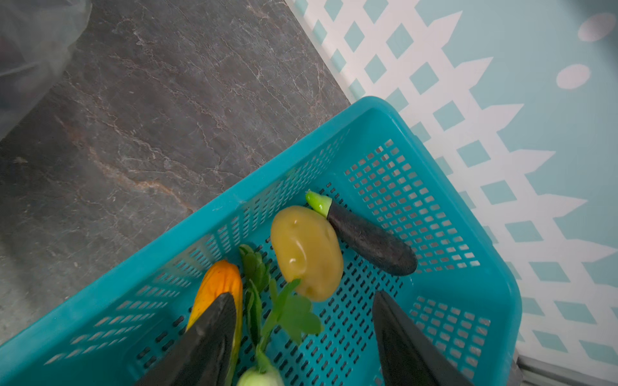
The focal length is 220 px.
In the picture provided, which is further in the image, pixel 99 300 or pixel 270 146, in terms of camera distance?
pixel 270 146

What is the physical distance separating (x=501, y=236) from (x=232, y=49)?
466 millimetres

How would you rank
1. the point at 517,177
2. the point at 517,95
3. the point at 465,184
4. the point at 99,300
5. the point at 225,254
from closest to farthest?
the point at 99,300
the point at 225,254
the point at 517,95
the point at 517,177
the point at 465,184

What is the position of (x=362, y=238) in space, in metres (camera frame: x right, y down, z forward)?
(0.070, 0.061, 0.259)

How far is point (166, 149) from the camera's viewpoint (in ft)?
0.765

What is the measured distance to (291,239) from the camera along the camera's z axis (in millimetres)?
212

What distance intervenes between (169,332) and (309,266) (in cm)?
13.5

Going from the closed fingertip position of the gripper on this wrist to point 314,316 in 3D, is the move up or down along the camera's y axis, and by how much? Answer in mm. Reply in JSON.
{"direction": "down", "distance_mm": 43}

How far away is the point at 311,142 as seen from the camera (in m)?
0.179

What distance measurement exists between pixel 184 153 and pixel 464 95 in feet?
1.152

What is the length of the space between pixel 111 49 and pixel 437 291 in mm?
470

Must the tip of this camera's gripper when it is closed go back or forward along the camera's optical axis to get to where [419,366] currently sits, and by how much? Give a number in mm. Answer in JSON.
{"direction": "back", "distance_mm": 36}

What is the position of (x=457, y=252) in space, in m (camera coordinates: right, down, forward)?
(0.178, 0.075, 0.250)

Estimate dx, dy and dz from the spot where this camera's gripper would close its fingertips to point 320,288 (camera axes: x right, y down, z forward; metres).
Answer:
(0.017, 0.042, 0.109)

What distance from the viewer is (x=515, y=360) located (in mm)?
370

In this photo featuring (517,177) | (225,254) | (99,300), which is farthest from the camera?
(517,177)

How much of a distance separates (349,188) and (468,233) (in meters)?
0.140

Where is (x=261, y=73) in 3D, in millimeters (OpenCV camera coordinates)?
(-60, -147, 308)

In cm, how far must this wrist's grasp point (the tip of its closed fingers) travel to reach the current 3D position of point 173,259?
8.1

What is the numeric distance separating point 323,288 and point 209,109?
0.752 ft

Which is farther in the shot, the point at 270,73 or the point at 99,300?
the point at 270,73

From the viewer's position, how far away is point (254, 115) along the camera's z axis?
0.935 feet

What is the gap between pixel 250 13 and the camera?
0.330 metres

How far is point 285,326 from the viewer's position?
14.8 cm

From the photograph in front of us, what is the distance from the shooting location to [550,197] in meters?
0.261

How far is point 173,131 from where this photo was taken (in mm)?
241
